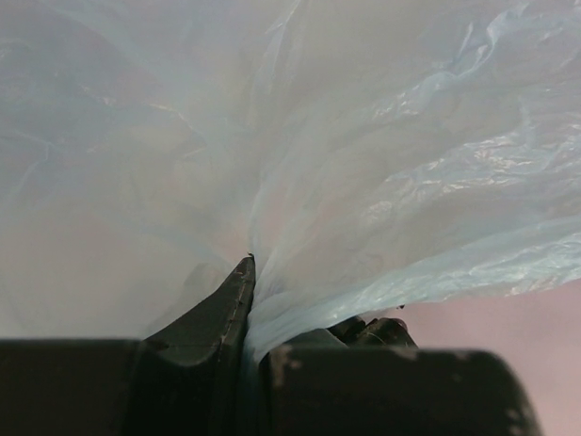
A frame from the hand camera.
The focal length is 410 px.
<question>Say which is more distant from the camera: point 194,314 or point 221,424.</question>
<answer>point 194,314</answer>
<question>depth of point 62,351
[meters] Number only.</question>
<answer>0.032</answer>
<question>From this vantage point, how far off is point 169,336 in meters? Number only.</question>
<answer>0.079</answer>
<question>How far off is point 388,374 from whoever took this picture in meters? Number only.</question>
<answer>0.032</answer>
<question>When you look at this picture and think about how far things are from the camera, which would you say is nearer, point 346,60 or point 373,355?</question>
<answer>point 373,355</answer>
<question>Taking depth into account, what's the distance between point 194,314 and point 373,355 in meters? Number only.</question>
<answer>0.066</answer>
